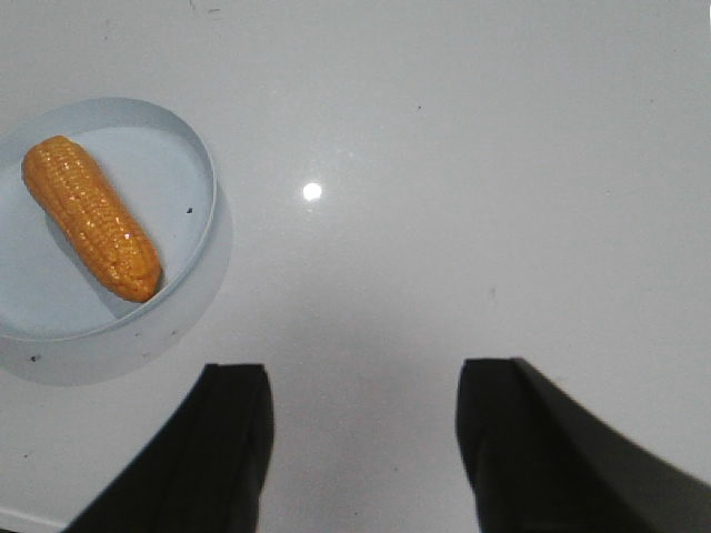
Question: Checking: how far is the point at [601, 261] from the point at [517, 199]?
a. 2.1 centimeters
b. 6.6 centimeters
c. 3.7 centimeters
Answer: b. 6.6 centimeters

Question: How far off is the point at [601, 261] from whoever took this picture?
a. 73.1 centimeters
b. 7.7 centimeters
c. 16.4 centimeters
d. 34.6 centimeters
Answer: d. 34.6 centimeters

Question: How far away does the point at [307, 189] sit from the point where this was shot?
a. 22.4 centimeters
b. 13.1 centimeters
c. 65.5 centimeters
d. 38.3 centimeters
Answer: d. 38.3 centimeters

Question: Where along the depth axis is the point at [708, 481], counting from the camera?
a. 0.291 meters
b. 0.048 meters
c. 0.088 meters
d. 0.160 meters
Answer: a. 0.291 meters

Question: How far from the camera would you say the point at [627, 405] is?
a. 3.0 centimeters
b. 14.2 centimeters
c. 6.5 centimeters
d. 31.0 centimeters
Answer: d. 31.0 centimeters

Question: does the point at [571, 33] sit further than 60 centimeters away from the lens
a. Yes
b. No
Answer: b. No

